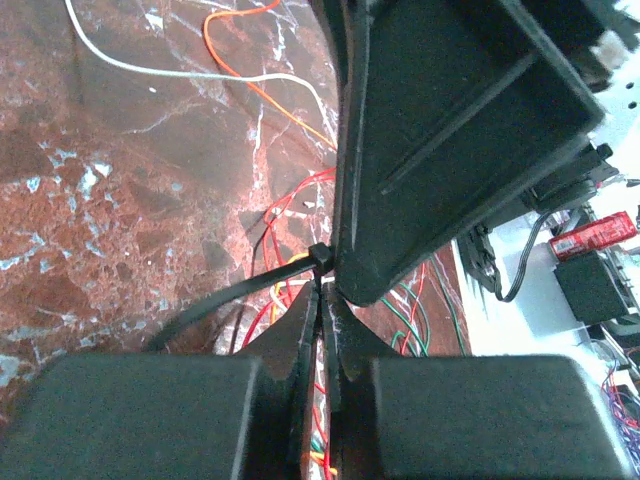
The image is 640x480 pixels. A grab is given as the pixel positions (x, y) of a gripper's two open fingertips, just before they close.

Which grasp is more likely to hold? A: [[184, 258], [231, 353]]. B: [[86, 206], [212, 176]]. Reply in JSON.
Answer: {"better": "A", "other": "misses"}

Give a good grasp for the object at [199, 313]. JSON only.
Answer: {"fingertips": [[189, 273], [227, 339]]}

